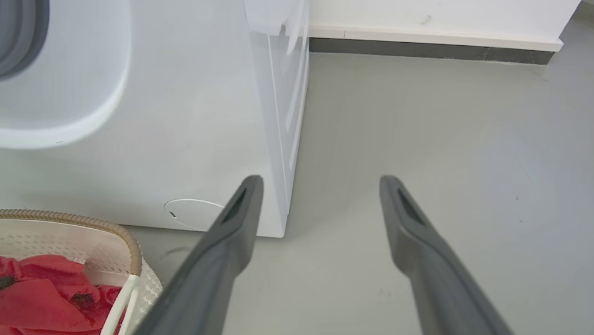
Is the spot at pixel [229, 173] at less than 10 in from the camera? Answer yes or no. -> no
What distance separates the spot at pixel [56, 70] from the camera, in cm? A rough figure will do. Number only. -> 29
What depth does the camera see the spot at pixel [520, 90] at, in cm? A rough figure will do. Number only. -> 73
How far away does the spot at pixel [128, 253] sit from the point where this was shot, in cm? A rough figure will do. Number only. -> 41
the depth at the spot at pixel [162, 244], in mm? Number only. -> 525
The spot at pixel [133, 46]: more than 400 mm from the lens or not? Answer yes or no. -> no
